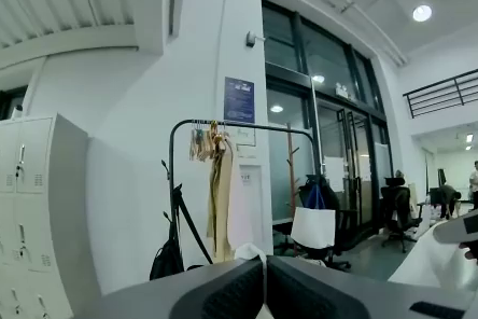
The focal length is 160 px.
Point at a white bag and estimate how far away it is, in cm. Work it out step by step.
Position in the image: (313, 224)
Edge pixels: (311, 248), (314, 209)
Size in the image = √((314 - 311)² + (248 - 209)²) = 39 px
Real size ≈ 29.1 cm
Distance = focal length · real size / size in the image = 160 · 29.1 / 39 = 119.4 cm
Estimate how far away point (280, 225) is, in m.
2.086
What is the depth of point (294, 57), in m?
2.494
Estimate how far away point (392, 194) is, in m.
2.278
